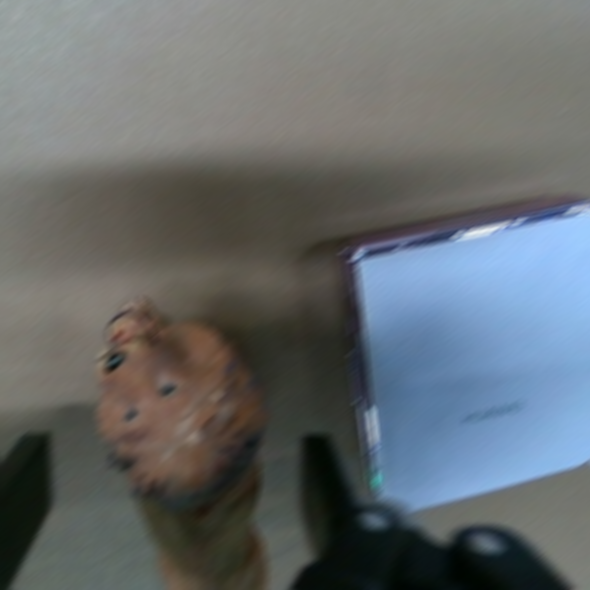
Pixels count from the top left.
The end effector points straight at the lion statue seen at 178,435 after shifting 0.004 m to the right and 0.032 m up.
